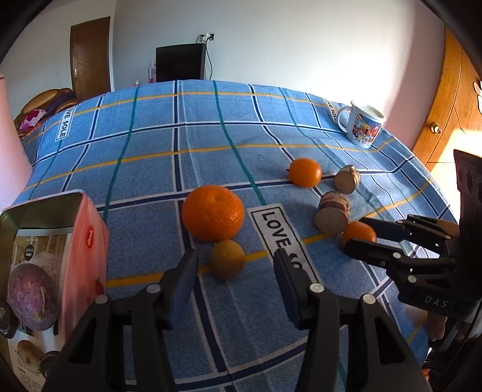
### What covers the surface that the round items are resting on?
A blue plaid cloth

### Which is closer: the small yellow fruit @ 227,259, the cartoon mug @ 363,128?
the small yellow fruit

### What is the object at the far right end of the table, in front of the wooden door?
A patterned mug

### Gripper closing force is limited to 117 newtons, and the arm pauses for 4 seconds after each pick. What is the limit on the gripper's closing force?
The gripper's closing force is limited to 117 newtons.

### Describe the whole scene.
Several round orange and brown items are spread out in an indoor room, with black gripper fingers reaching in from the bottom and the right. A reddish box holding more round items stands at the left, and a mug sits towards the back right. A dark screen and wooden doors can be seen in the background.

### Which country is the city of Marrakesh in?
Marrakesh is in Morocco.

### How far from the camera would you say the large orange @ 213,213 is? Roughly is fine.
approximately 12cm

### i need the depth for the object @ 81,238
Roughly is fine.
approximately 9cm

